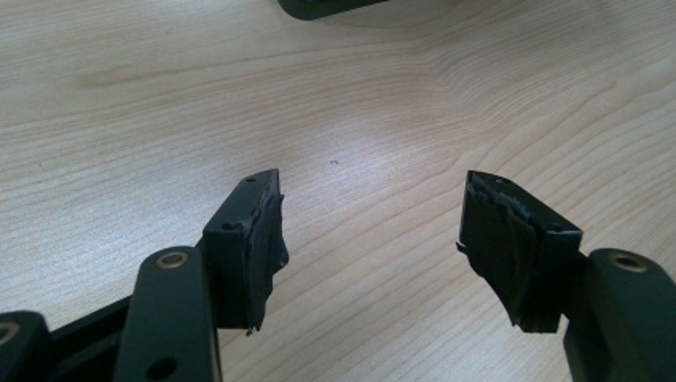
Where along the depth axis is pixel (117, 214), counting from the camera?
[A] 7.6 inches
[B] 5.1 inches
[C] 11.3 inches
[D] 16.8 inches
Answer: [B]
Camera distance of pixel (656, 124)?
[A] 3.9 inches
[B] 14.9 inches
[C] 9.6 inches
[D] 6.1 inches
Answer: [C]
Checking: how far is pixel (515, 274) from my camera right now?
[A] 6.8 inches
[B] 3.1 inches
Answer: [B]
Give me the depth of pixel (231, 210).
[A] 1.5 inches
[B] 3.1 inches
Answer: [B]
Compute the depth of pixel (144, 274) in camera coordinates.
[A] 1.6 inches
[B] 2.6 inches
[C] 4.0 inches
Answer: [B]
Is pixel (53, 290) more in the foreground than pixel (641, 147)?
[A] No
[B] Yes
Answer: [B]
